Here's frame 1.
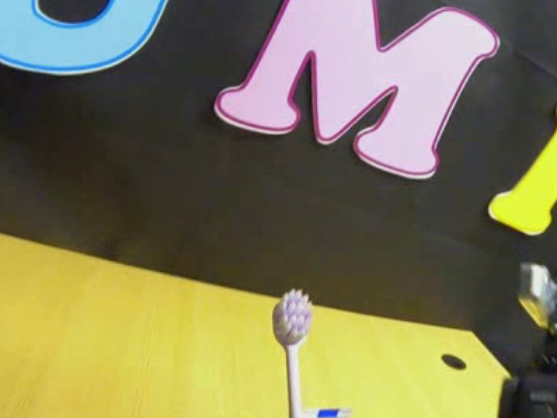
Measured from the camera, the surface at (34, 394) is 401mm away.
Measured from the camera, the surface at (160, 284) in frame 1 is 703mm away.
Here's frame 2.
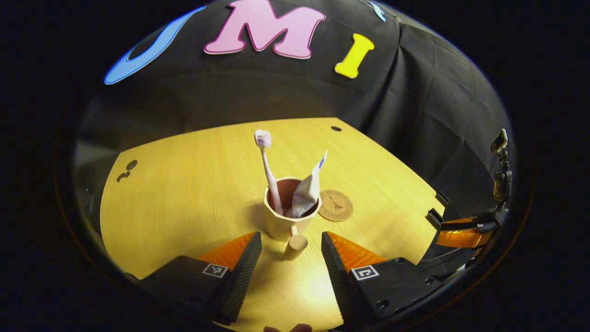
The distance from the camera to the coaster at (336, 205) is 314mm.
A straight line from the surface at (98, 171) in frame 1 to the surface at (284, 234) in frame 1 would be 302mm long.
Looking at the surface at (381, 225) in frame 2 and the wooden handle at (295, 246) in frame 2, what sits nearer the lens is the wooden handle at (295, 246) in frame 2.
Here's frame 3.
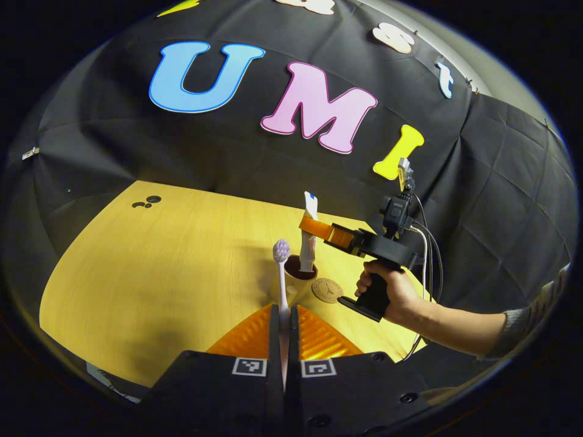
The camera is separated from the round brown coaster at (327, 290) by 468mm.
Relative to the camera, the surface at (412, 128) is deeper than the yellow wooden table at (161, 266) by 293mm.
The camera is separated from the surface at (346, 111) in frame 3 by 560mm.
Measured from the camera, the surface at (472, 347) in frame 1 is 808mm away.
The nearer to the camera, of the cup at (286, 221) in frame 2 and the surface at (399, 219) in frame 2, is the cup at (286, 221) in frame 2.
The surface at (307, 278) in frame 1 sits 745mm from the camera.
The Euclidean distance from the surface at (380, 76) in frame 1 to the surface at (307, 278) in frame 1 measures 388mm.
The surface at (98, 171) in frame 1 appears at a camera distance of 612mm.
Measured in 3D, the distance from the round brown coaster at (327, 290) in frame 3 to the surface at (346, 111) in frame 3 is 645mm.
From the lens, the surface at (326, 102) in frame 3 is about 525mm away.
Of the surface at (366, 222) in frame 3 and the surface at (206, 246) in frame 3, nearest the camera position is the surface at (206, 246) in frame 3.
